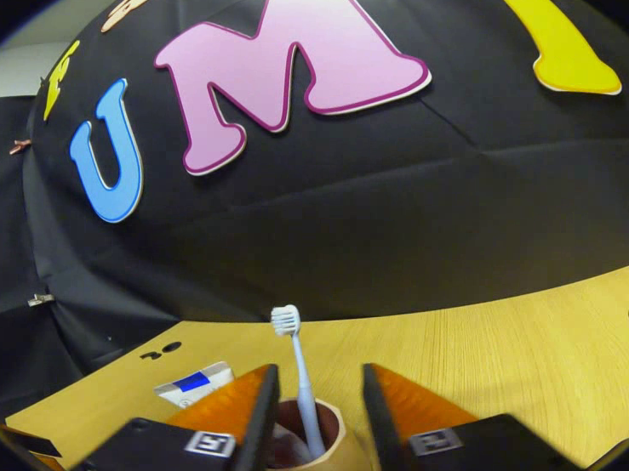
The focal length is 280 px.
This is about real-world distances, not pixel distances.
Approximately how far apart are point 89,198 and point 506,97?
83.1cm

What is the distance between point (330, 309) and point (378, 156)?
285 mm

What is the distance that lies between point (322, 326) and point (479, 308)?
25.9cm

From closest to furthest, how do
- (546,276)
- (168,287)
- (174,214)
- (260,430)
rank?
(260,430) → (546,276) → (174,214) → (168,287)

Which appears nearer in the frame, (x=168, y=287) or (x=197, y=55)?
(x=197, y=55)

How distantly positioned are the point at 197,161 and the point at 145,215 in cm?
20.9

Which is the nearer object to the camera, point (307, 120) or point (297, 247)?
point (307, 120)

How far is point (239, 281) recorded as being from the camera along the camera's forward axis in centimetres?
48.1

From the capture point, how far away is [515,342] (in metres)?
0.222

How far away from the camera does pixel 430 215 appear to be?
0.311 meters

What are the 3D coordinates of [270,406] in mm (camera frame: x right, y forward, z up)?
(-20, 97, -85)

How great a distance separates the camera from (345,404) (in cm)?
23.4

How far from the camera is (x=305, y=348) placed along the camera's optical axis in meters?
0.385

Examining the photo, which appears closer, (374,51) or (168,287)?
(374,51)

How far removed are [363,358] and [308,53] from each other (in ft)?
1.441

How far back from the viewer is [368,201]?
329 mm

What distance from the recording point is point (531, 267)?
0.286m

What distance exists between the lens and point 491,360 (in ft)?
0.705

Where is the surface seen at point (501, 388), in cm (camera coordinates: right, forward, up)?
(17.4, 16.9, -15.8)

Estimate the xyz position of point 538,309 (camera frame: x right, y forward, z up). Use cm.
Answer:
(29.0, 25.2, -10.5)

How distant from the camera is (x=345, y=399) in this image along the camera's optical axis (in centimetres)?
24.3

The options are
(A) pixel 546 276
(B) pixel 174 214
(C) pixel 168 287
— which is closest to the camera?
(A) pixel 546 276

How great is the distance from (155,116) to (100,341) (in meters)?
0.828
